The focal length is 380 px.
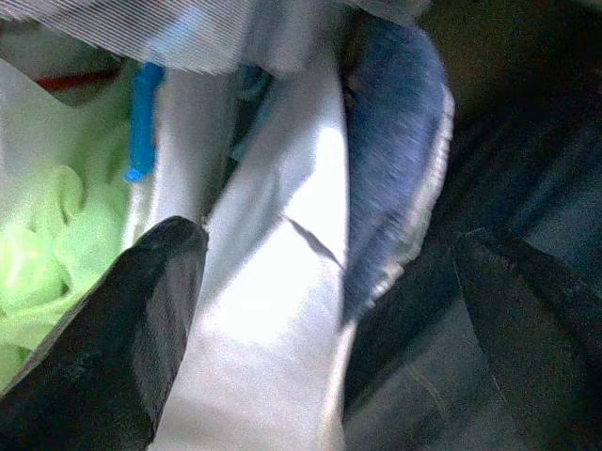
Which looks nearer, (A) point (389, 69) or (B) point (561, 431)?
(B) point (561, 431)

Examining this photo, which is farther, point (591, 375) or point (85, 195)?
point (85, 195)

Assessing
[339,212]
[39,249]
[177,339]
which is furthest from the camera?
[39,249]

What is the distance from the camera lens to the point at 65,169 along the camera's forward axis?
0.604 feet

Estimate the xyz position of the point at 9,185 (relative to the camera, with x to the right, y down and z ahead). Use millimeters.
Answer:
(-133, -17, 172)

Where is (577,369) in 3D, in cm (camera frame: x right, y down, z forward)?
(4.3, 2.3, 5.9)

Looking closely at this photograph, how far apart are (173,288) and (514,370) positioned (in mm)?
71

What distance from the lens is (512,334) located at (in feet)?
0.25

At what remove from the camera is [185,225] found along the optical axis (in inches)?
3.64

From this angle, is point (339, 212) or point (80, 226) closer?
point (339, 212)

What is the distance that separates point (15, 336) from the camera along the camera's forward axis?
18.9 centimetres

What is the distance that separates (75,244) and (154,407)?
0.15 m

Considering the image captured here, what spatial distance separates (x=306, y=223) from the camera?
4.20 inches

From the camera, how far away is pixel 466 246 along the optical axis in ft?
0.31

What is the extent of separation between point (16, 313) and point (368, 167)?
0.19 m

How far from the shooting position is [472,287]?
3.70 inches

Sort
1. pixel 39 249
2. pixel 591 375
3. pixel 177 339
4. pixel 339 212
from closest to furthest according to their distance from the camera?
pixel 591 375 → pixel 177 339 → pixel 339 212 → pixel 39 249

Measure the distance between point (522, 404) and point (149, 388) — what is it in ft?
0.24

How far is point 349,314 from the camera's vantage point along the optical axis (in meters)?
0.11

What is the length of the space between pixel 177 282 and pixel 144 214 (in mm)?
128

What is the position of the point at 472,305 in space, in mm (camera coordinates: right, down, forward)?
(43, 21, 95)

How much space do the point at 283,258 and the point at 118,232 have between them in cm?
12.8

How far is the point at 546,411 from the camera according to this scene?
0.222 feet
